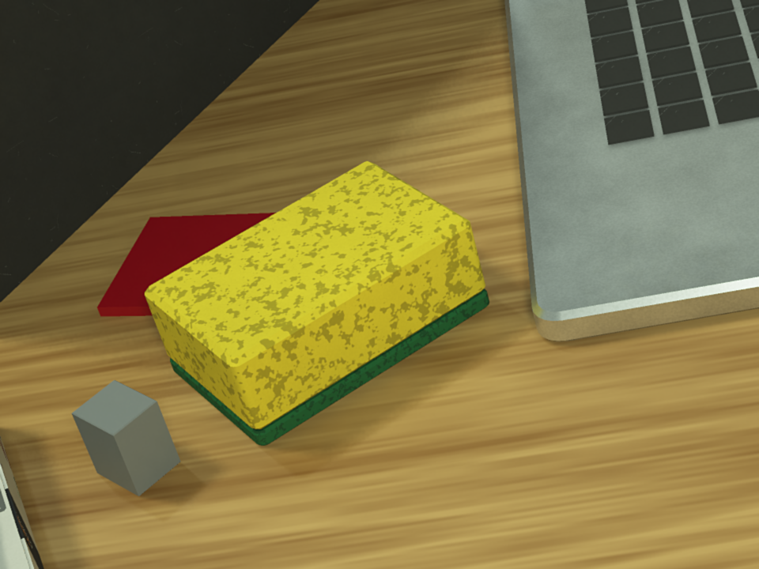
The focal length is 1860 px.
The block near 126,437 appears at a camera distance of 56 cm.
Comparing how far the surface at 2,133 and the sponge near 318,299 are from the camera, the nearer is the sponge near 318,299.
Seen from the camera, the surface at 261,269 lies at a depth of 59 cm.
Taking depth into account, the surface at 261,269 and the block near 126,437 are 7 cm apart.
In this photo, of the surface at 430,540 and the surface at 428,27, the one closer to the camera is the surface at 430,540.
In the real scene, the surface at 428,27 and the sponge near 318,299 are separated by 23 cm, point to point.
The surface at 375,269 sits 57 cm from the camera.
